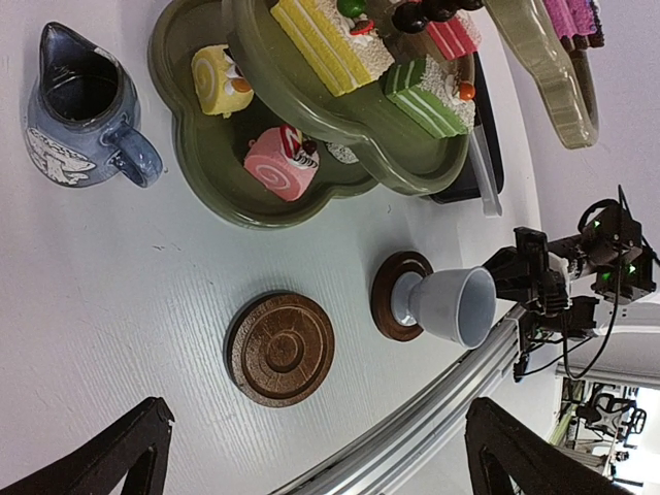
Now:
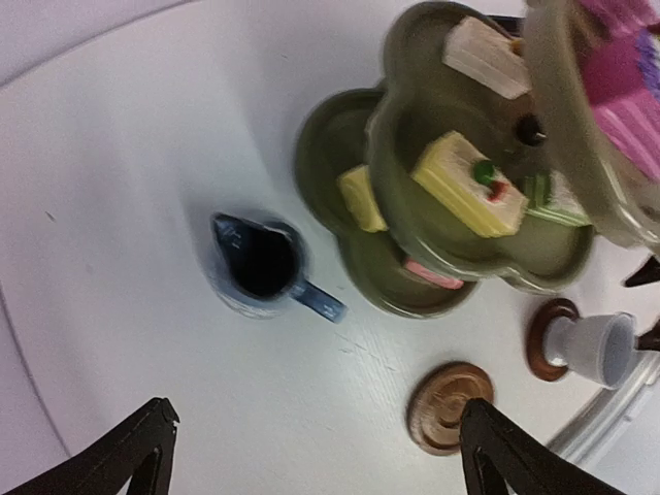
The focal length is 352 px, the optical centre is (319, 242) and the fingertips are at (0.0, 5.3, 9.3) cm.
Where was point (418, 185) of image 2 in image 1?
[276, 22]
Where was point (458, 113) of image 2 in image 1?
out of view
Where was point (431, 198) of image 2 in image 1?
[287, 38]
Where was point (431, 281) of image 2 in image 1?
[270, 188]
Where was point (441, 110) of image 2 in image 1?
out of view
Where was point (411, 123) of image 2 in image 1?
out of view
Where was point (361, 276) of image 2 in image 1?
[192, 163]
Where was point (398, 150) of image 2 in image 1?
out of view
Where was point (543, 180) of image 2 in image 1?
[415, 63]
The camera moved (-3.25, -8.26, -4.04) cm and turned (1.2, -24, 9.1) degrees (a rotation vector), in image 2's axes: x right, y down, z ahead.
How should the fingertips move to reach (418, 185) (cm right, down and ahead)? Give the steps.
Same point in image 1: (276, 22)
Lens distortion: too large to triangulate
Depth by eye ~ 20.6 cm
Right of the camera ~ 6.0 cm
Down from the camera ~ -3.5 cm
From the fingertips = (right, down, depth) - fingertips = (6.0, -3.5, 20.6) - (0.0, 5.3, 9.3) = (6.0, -8.8, 11.3) cm
Between the fingers? no
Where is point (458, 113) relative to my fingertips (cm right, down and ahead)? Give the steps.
Same point in image 1: out of view, so can't triangulate
Depth by eye ~ 22.0 cm
Right of the camera ~ 9.6 cm
Down from the camera ~ -8.9 cm
From the fingertips = (right, down, depth) - fingertips = (9.6, -8.9, 22.0) - (0.0, 5.3, 9.3) = (9.6, -14.2, 12.7) cm
Between the fingers? no
